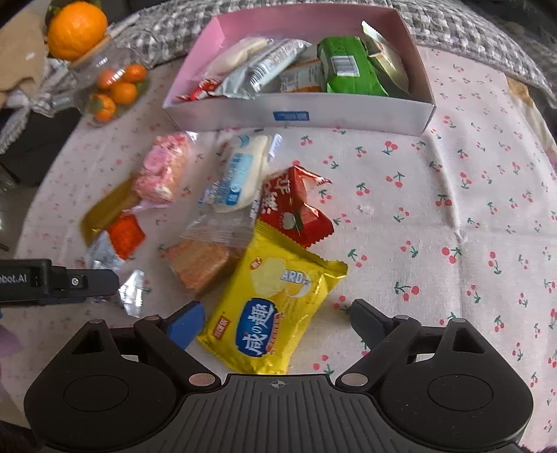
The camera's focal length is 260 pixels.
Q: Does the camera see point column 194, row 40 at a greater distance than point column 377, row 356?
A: Yes
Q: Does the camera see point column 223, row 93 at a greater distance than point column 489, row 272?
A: Yes
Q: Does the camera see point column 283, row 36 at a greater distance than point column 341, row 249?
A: Yes
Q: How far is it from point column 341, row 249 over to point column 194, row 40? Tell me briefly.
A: Approximately 15.1 inches.
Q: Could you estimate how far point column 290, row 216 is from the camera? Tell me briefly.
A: Close to 6.2 inches.
